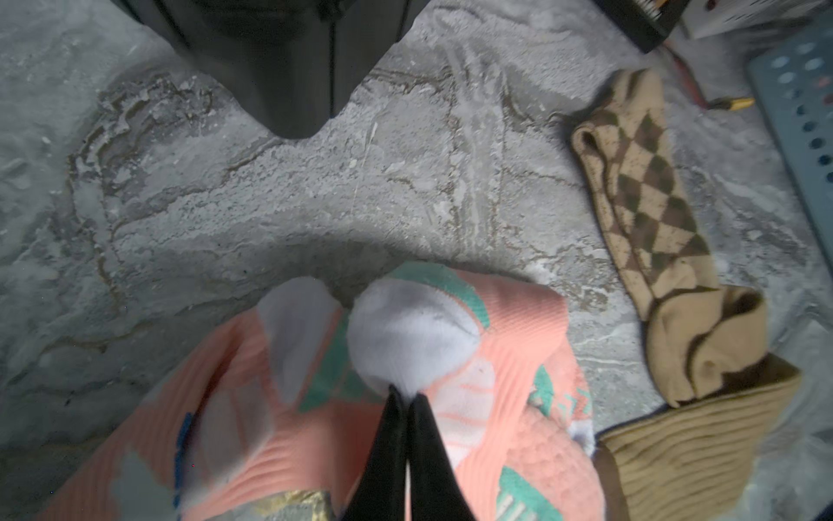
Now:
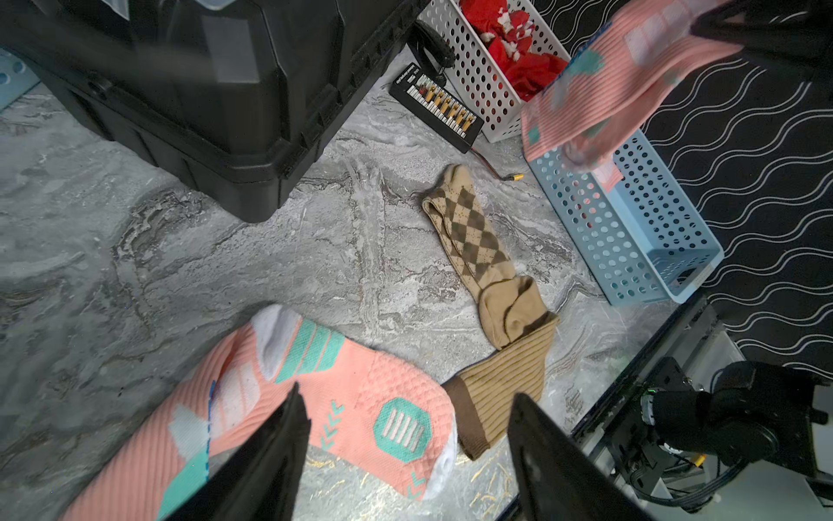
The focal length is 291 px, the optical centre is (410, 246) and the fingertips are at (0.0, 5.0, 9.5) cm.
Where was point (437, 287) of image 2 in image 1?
[578, 284]
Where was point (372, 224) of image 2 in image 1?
[482, 163]
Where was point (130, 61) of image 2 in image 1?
out of view
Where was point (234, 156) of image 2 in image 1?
out of view
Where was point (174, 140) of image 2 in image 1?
out of view
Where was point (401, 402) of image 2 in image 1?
[510, 478]
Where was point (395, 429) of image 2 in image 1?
out of view
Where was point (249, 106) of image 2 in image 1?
out of view
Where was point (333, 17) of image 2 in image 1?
out of view
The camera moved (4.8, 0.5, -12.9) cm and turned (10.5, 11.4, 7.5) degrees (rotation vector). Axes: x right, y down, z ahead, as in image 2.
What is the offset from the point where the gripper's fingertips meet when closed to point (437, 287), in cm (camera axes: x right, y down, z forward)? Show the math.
In image 1: (578, 284)
Lens distortion: small
Corrected for the turn = (578, 284) rotated by (-10.5, -11.4, -7.5) degrees = (519, 316)
Shift in x = 519 - 437 = 82 px
Pixels from centre = 519 - 410 = 109 px
Depth = (focal length * move right - pixels from centre * move ahead) / shift = (291 * 4.8 - 109 * (-12.9)) / 82 = (1396.8 - (-1406.1)) / 82 = 2802.9 / 82 = 34.2 cm
Right of the camera ≈ 3.1 cm
Down from the camera ≈ 4.5 cm
Offset = (right, down, depth) - fingertips = (3.1, 4.5, 34.2) - (0.0, 5.0, 9.5) = (3.1, -0.5, 24.7) cm
Between the fingers? no
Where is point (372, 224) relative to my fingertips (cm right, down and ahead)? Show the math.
In image 1: (482, 163)
Lens distortion: small
Corrected for the turn = (482, 163) rotated by (-10.5, -11.4, -7.5) degrees = (414, 215)
Shift in x = 414 - 372 = 42 px
Pixels from centre = 414 - 410 = 4 px
Depth = (focal length * move right - pixels from centre * move ahead) / shift = (291 * 4.8 - 4 * (-12.9)) / 42 = (1396.8 - (-51.6)) / 42 = 1448.4 / 42 = 34.5 cm
Right of the camera ≈ -4.4 cm
Down from the camera ≈ -2.4 cm
Offset = (right, down, depth) - fingertips = (-4.4, -2.4, 34.5) - (0.0, 5.0, 9.5) = (-4.4, -7.4, 25.0) cm
Between the fingers? no
